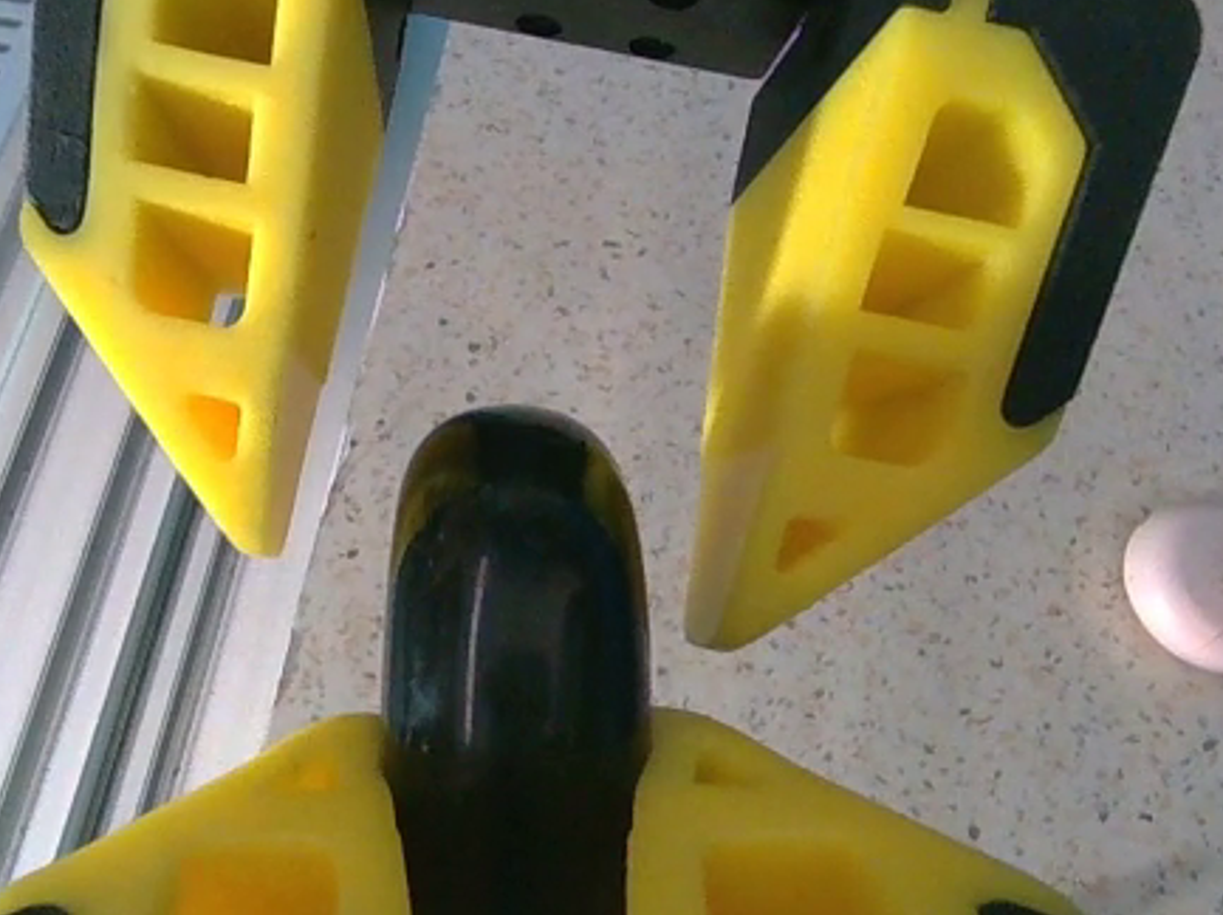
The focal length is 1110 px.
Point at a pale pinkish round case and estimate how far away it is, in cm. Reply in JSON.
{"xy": [1215, 588], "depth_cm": 29.9}
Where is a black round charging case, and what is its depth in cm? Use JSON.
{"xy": [504, 730], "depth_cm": 7.4}
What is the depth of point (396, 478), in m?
0.320
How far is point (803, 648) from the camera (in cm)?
30.7
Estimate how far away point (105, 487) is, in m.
0.314
